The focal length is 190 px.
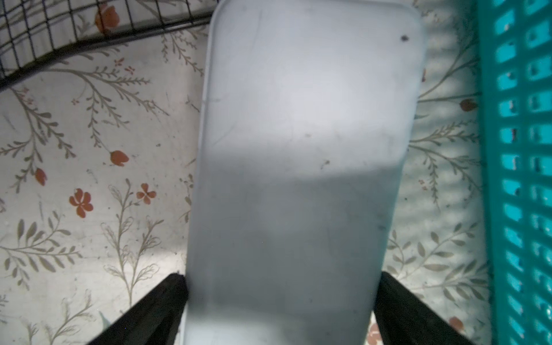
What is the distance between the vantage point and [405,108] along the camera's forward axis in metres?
0.08

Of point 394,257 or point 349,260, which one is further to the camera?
point 394,257

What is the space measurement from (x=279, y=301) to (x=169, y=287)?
47 mm

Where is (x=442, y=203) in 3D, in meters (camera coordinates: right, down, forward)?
(0.091, 0.017, 0.106)

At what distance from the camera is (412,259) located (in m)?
0.11

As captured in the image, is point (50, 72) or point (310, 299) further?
point (50, 72)

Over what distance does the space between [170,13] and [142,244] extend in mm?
130

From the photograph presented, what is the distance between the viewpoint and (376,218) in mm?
79

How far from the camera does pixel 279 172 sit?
0.254 feet

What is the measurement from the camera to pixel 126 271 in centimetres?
12.7

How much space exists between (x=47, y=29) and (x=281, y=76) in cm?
14.6

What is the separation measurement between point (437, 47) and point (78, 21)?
0.20 m

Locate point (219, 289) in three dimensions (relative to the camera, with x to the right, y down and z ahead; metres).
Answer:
(-0.024, 0.047, 0.082)

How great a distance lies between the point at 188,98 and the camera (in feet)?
0.37

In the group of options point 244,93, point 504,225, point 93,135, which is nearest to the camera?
point 244,93

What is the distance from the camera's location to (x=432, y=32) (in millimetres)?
97

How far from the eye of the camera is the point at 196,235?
0.267ft

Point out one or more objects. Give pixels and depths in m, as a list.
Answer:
- grey case (298, 134): 0.076 m
